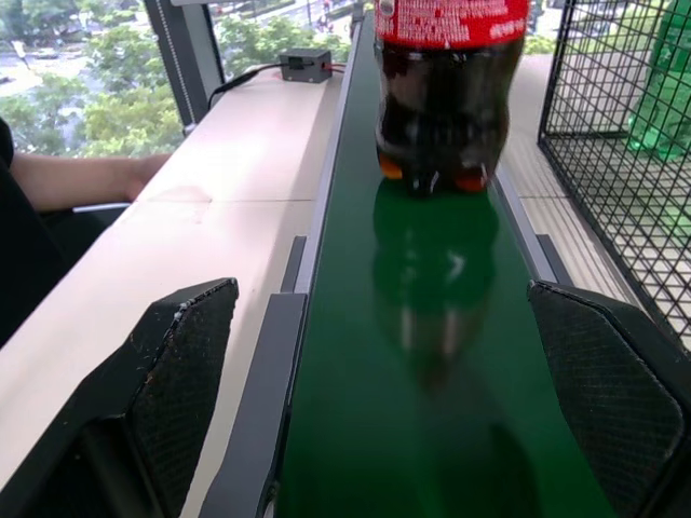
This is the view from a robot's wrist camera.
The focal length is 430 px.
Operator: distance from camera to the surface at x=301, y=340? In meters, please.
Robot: Around 0.135 m.
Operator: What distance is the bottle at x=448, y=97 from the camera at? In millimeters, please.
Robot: The depth is 172 mm.
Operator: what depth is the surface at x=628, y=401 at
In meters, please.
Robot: Roughly 0.065 m from the viewpoint.
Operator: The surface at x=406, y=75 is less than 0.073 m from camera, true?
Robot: No
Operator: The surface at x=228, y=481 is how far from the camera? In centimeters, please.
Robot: The depth is 10.1 cm.
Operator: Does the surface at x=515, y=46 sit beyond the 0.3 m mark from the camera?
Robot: No
